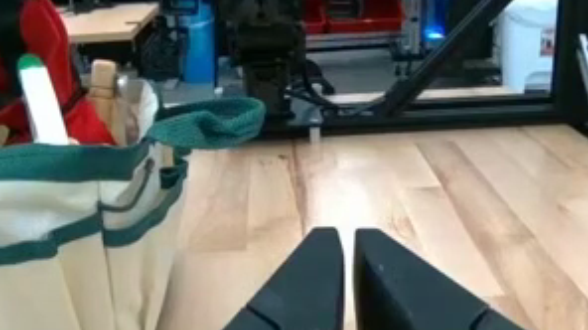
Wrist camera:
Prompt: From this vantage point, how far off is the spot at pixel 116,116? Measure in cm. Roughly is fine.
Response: The depth is 45 centimetres.

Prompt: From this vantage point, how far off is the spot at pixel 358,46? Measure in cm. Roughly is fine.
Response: The depth is 471 centimetres.

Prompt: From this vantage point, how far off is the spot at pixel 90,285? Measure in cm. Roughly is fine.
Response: The depth is 32 centimetres.

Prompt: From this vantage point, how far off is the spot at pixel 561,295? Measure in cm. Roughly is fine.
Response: The depth is 43 centimetres.

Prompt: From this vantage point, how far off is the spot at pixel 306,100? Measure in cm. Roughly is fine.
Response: The depth is 79 centimetres.

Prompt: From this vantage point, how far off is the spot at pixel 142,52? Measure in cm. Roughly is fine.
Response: The depth is 225 centimetres.

